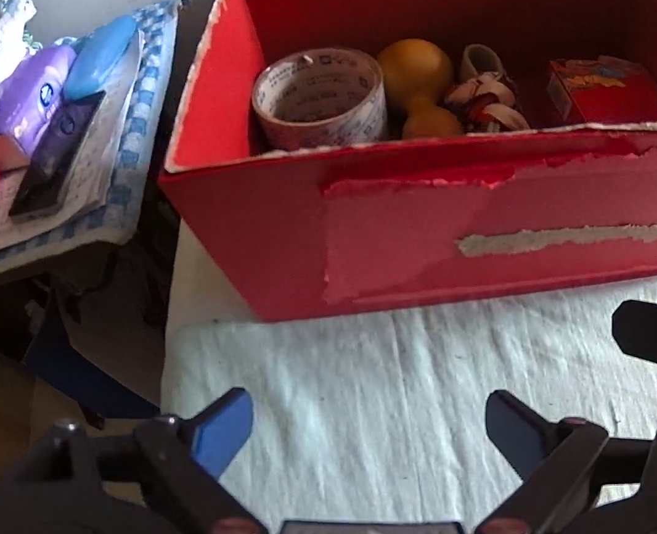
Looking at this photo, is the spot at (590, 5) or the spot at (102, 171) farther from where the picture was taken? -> The spot at (102, 171).
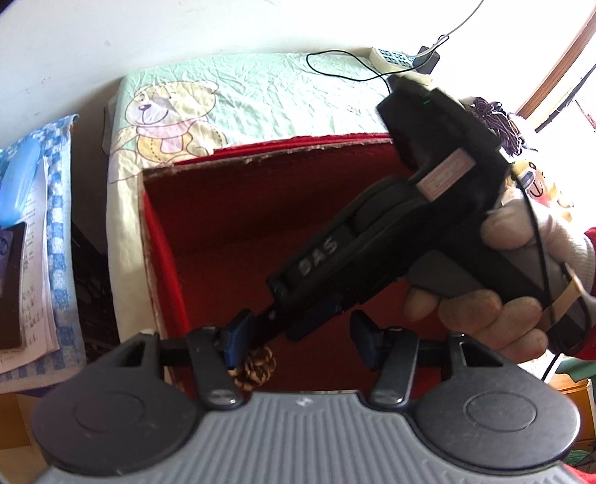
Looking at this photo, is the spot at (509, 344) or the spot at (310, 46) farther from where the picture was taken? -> The spot at (310, 46).
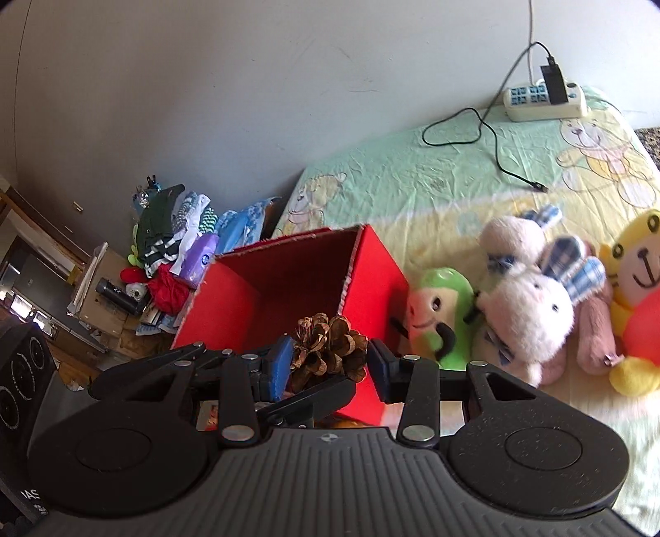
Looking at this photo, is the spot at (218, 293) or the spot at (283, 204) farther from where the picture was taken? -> The spot at (283, 204).
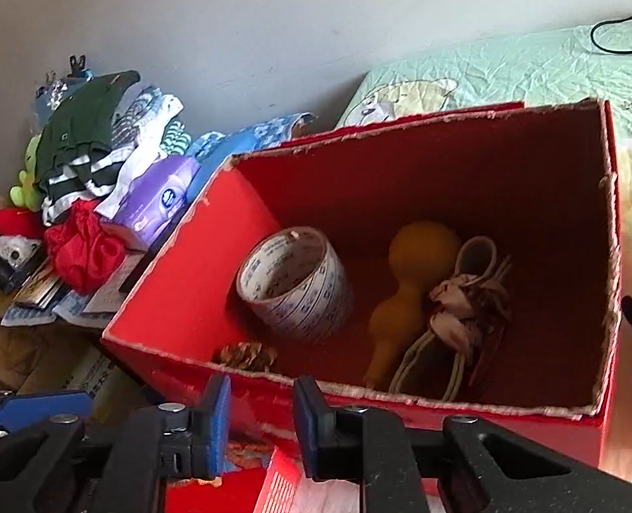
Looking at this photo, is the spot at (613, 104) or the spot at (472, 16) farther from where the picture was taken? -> The spot at (472, 16).
